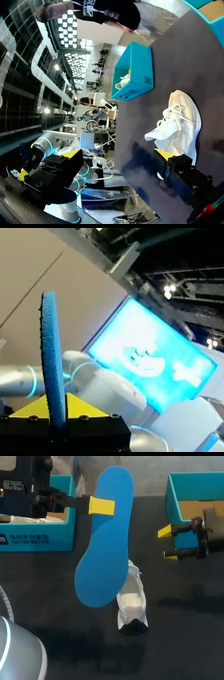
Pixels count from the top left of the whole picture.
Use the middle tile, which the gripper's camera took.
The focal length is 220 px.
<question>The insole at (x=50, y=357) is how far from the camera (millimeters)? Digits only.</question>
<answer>88</answer>
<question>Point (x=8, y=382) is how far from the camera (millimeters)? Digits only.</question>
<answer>529</answer>
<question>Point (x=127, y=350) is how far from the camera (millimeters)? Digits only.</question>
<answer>1931</answer>
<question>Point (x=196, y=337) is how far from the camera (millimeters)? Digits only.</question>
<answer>7609</answer>
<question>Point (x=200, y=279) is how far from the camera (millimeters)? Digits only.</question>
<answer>5940</answer>
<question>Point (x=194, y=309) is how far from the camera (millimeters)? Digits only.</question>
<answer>6899</answer>
